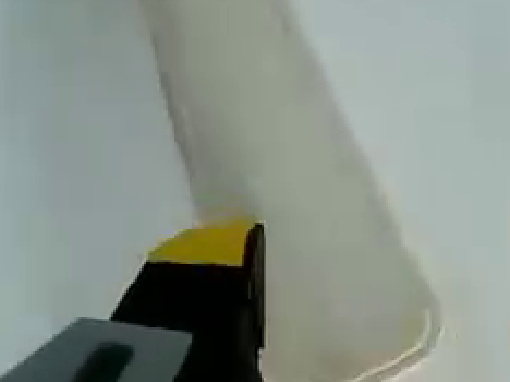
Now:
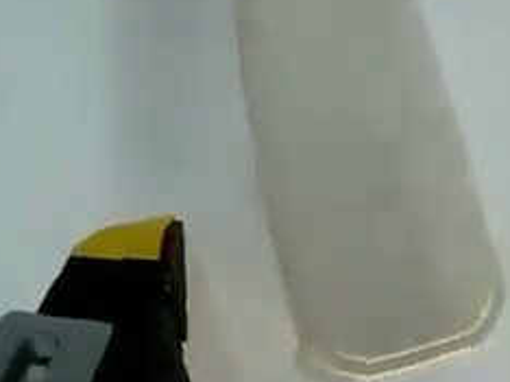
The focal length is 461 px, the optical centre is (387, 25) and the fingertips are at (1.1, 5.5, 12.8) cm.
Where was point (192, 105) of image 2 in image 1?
[132, 165]
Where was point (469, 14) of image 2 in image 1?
[368, 68]
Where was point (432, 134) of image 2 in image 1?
[353, 170]
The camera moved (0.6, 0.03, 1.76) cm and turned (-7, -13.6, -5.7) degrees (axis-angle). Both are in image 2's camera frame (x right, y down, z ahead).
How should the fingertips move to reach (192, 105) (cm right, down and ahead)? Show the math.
Same point in image 1: (132, 165)
Lens distortion: too large to triangulate
Depth ≈ 14.3 cm
Right of the camera ≈ -6.5 cm
Down from the camera ≈ 2.7 cm
From the fingertips = (right, down, depth) − fingertips = (-6.5, 2.7, 14.3) − (1.1, 5.5, 12.8) = (-7.6, -2.8, 1.5) cm
Would the fingertips close on that exact spot? no
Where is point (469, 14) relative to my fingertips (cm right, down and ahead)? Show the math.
Same point in image 1: (368, 68)
Lens distortion: small
Without the rotation = (368, 68) rotated by (7, 13.6, 5.7) degrees = (477, 15)
Parallax in x = 477 − 469 = 8 px, too small to triangulate
Depth ≈ 17.6 cm
Right of the camera = (x − centre x) × depth / focal length = (469 − 387) × 17.6 / 461 = 3.1 cm
Down from the camera = (y − centre y) × depth / focal length = (14 − 25) × 17.6 / 461 = -0.4 cm
From the fingertips = (right, down, depth) − fingertips = (3.1, -0.4, 17.6) − (1.1, 5.5, 12.8) = (2.0, -5.9, 4.8) cm
Would the fingertips close on that exact spot? no
